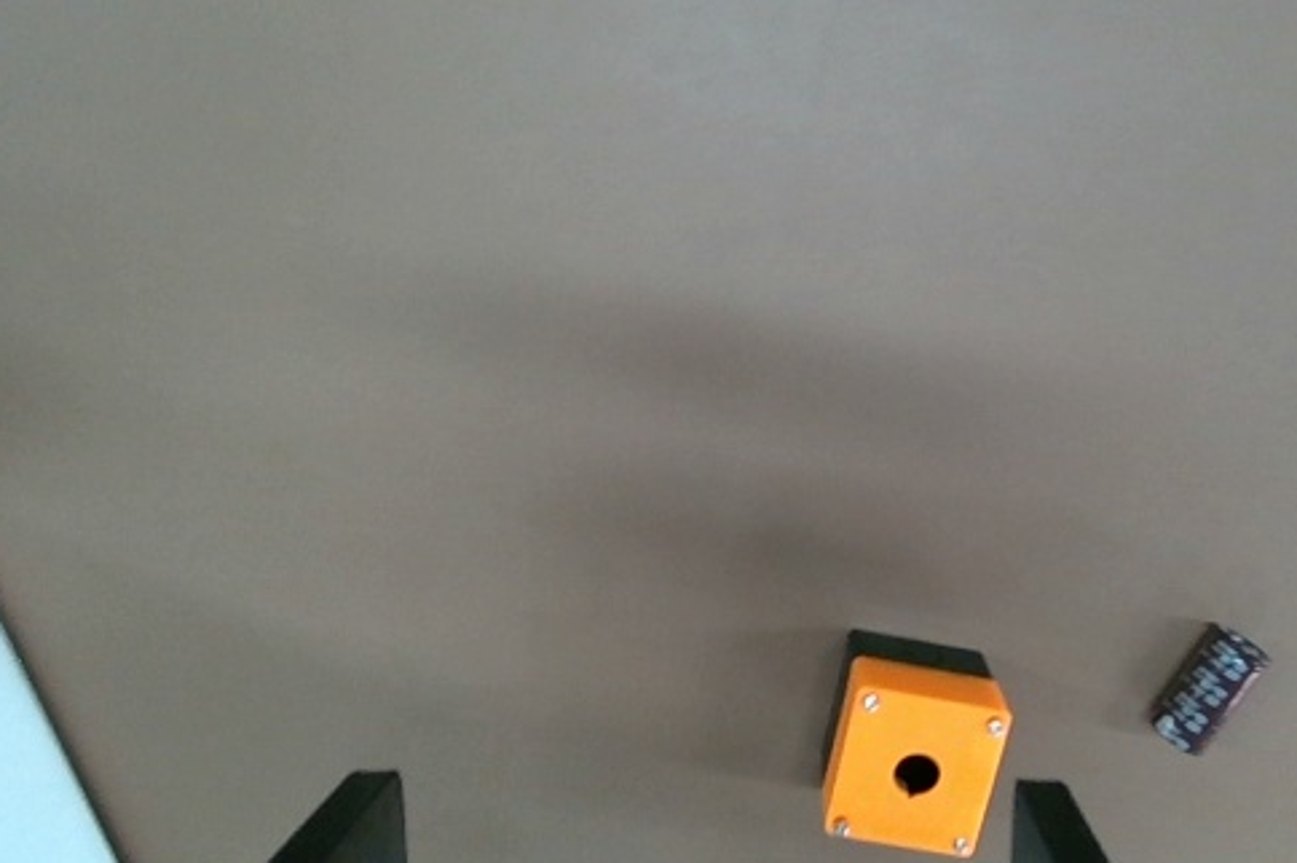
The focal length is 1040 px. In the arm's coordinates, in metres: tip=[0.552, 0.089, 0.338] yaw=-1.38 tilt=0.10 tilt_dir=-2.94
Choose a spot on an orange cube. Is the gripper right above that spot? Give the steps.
Orange cube: at (917, 770)
Spot straight below the gripper: (755, 403)
Error right in the picture ≈ 0.074 m
Error up in the picture ≈ -0.170 m
Picture right, in the arm's axes = (cos(yaw), sin(yaw)) = (cos(-1.38), sin(-1.38)) = (0.190, -0.982)
Picture up, in the arm's axes = (-sin(yaw), cos(yaw)) = (0.982, 0.190)
Move = error right * picture right + error up * picture up = 0.074 * (0.190, -0.982) + (-0.170) * (0.982, 0.190) = (-0.153, -0.105) m
Target = tip + move = (0.552, 0.089) + (-0.153, -0.105) = (0.399, -0.016) m
Distance to move = sqrt((-0.153)^2 + (-0.105)^2) = 0.186 m
Lined up (within 0.02 m)? 0.186 >= 0.02, so no
